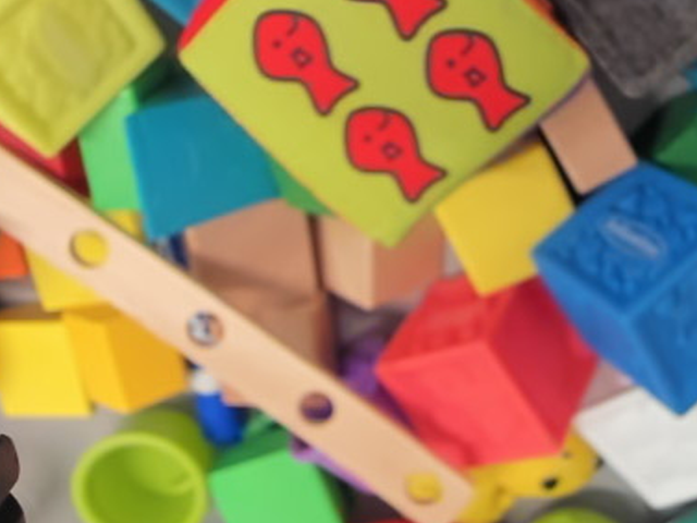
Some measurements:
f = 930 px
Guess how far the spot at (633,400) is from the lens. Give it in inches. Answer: About 13.2 inches
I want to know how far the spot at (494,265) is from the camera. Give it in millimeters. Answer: About 336 millimeters
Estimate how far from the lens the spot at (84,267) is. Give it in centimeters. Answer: About 35.2 centimeters
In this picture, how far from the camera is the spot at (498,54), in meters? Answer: About 0.231 meters
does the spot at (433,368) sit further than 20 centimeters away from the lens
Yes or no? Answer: Yes
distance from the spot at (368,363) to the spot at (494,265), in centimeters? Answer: About 8.5 centimeters
